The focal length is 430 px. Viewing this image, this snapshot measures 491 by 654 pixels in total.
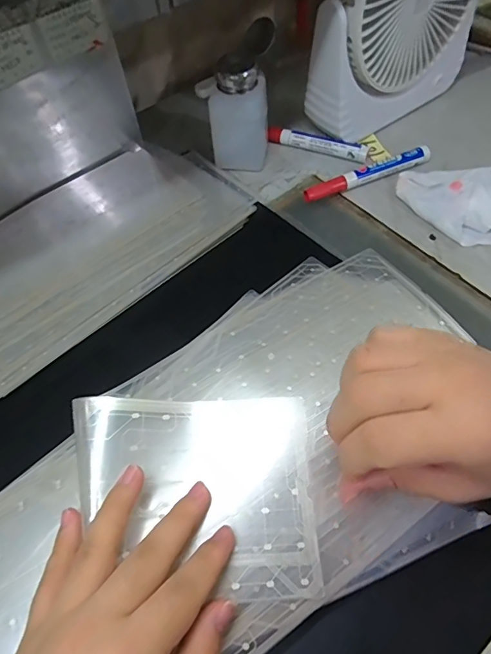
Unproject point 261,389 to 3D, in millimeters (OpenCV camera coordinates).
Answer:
(11, 42, 283)

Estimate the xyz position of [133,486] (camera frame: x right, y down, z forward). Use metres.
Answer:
(-0.062, 0.088, 0.235)

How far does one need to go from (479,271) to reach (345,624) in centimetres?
29.6

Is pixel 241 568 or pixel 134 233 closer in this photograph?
pixel 241 568

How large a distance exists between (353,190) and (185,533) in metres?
0.36

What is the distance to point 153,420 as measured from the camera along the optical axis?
10.42 inches

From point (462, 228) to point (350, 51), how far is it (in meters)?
0.20

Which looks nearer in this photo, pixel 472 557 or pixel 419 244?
pixel 472 557

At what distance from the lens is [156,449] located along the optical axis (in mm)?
259

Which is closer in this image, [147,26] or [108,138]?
[108,138]

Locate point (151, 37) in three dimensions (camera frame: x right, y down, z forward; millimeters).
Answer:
(-120, -368, 542)

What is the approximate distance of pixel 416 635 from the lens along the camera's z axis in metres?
0.24

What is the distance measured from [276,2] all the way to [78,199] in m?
0.43

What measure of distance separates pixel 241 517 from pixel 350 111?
402mm

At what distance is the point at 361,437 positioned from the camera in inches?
7.46

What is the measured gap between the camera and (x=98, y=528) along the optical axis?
21.9cm

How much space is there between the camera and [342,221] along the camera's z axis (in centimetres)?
42.2

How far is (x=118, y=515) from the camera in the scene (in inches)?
8.86

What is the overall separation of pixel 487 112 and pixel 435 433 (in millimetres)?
486

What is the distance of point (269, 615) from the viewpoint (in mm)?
227

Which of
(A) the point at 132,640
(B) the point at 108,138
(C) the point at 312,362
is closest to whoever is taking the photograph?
(A) the point at 132,640

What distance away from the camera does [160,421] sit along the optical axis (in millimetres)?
266

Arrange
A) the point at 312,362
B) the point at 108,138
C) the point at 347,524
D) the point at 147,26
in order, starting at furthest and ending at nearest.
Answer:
the point at 147,26
the point at 108,138
the point at 312,362
the point at 347,524
